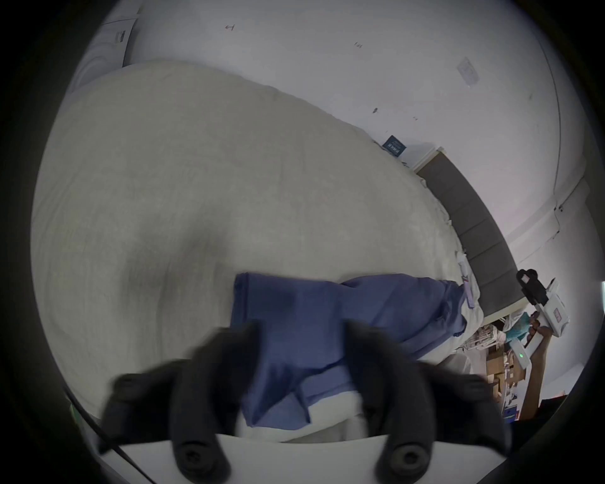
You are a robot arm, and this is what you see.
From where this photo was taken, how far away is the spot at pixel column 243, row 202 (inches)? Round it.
About 9 inches
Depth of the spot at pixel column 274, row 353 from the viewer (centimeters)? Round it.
About 15 centimeters
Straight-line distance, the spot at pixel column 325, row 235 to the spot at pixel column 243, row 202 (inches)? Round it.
About 5 inches
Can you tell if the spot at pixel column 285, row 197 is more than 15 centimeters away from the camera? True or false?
True
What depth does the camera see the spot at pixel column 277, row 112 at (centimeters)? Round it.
About 45 centimeters
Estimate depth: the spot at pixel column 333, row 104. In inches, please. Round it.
About 33 inches
